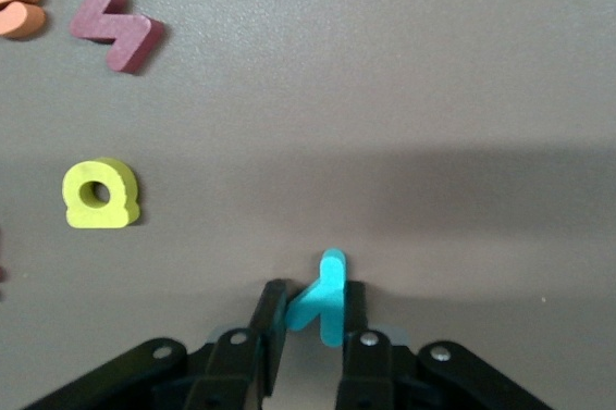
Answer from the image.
> Could you tell me whether the yellow letter would fit into a gap 43 mm wide? Return a boolean.
True
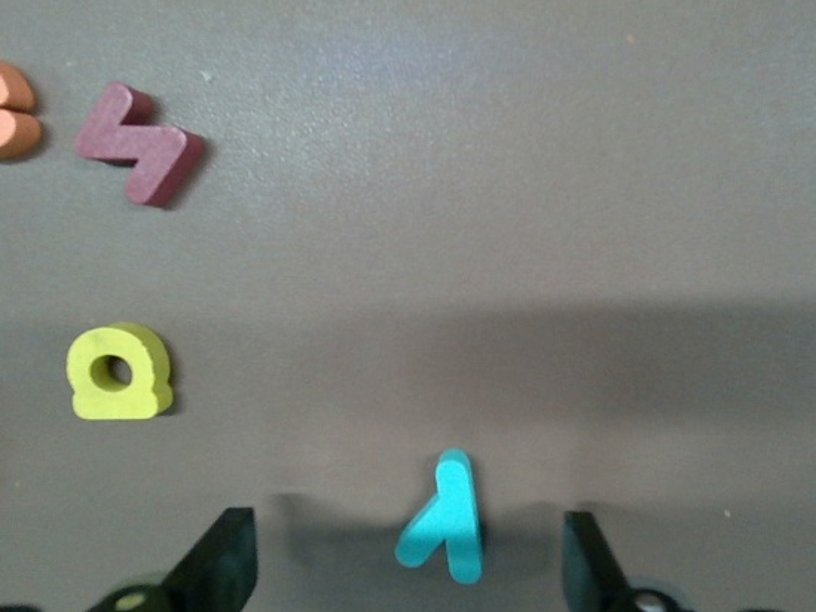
> Could you tell me whether the yellow rounded letter located at (x=119, y=373) would fit into a gap 10 mm wide? Return a boolean.
False
